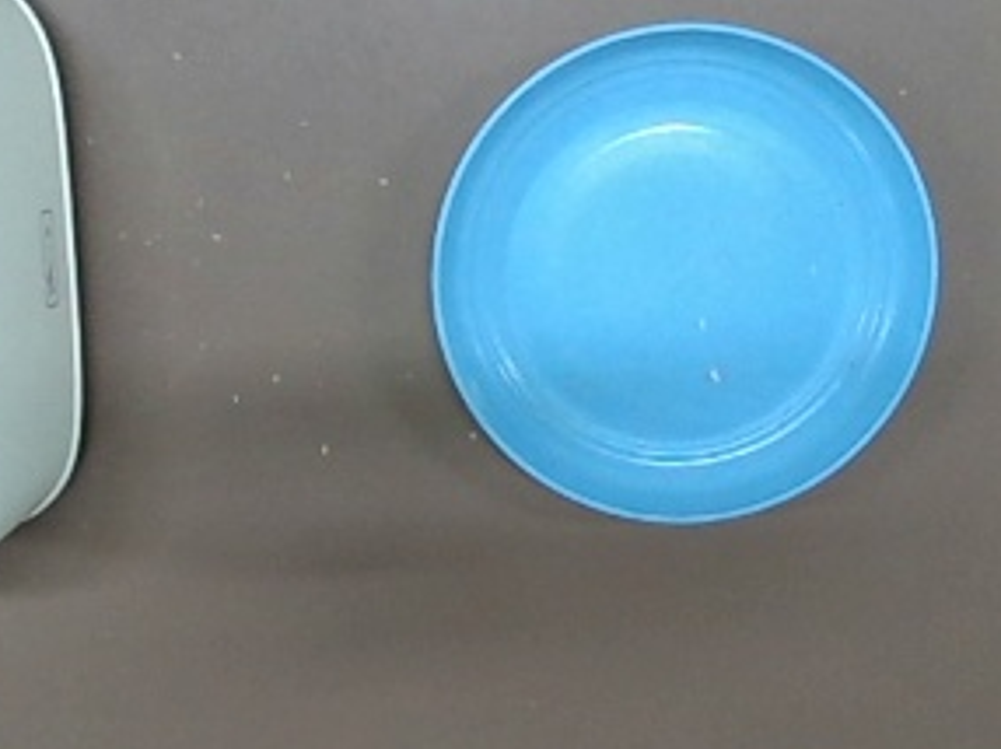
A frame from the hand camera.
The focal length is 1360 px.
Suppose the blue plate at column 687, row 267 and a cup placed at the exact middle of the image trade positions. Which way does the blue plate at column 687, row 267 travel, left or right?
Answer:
Left
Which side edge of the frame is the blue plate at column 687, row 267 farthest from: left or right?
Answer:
Left
